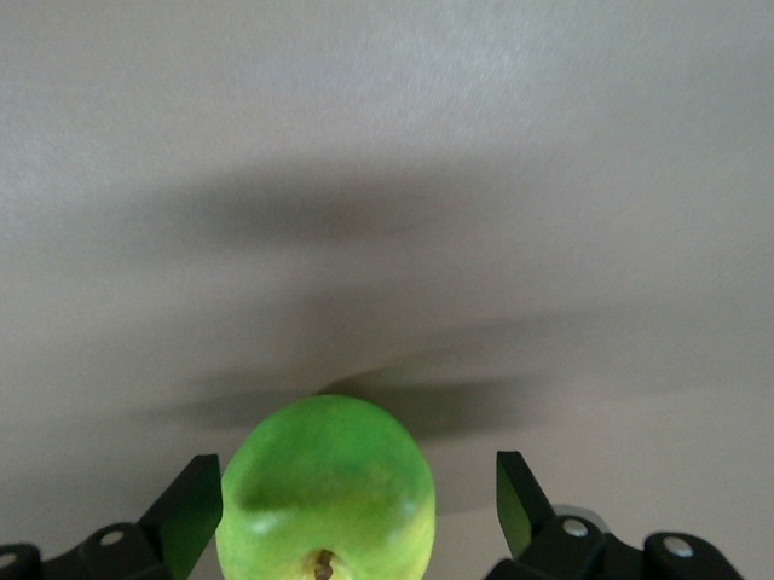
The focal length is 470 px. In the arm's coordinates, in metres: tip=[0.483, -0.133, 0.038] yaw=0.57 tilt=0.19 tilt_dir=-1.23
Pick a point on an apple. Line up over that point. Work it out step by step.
Apple: at (329, 489)
Spot straight below the gripper: (359, 462)
Gap right in the picture: about -0.010 m
Gap up in the picture: about -0.004 m
Picture right, in the arm's axes = (cos(yaw), sin(yaw)) = (cos(0.57), sin(0.57)) = (0.842, 0.540)
Picture up, in the arm's axes = (-sin(yaw), cos(yaw)) = (-0.540, 0.842)
Move = gap right * picture right + gap up * picture up = -0.010 * (0.842, 0.540) + (-0.004) * (-0.540, 0.842) = (-0.006, -0.009) m
Target = tip + move = (0.483, -0.133) + (-0.006, -0.009) = (0.477, -0.142) m
Distance to move = sqrt((-0.006)^2 + (-0.009)^2) = 0.011 m
Lined up to begin with (within 0.02 m)? 0.011 < 0.02, so yes
